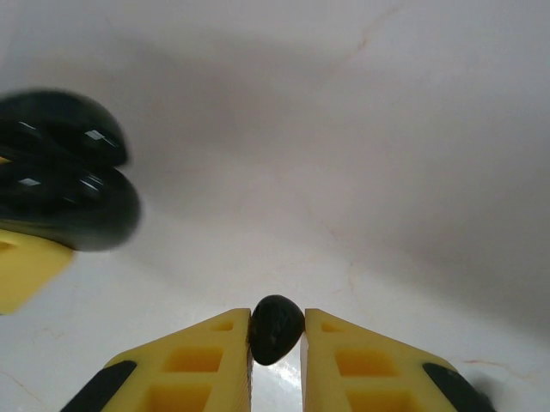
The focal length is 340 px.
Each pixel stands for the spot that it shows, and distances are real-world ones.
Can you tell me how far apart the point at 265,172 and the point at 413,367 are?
0.14 meters

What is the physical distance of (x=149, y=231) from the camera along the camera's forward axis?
0.714 ft

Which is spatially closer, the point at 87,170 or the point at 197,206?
the point at 87,170

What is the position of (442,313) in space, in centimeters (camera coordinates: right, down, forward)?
(7.3, 4.7, 14.5)

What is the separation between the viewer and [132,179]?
229 mm

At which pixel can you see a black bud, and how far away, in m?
[276, 324], 0.080 m

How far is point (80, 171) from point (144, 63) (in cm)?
16.6

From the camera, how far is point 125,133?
236mm

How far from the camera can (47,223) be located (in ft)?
0.31

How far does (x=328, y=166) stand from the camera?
17.3 centimetres

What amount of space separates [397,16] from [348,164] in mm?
77

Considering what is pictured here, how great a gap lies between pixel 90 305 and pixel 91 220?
16.9cm

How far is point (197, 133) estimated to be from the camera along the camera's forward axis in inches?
8.26

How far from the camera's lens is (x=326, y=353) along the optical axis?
2.65 inches

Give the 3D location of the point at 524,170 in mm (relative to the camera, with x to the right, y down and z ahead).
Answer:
(104, -15, 138)

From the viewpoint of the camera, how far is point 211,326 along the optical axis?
79 mm

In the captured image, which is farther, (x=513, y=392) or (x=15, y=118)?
(x=513, y=392)

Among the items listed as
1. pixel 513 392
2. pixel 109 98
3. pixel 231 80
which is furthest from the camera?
pixel 109 98
